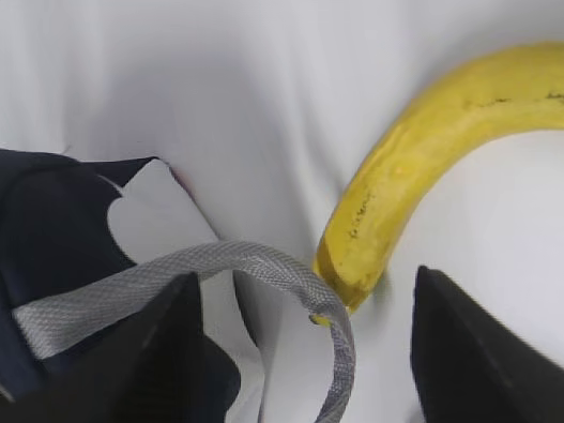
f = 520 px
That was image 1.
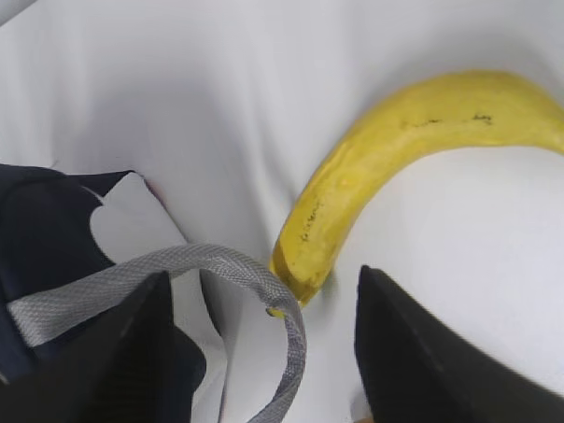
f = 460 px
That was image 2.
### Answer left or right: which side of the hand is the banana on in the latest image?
Right

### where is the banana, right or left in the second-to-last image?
Right

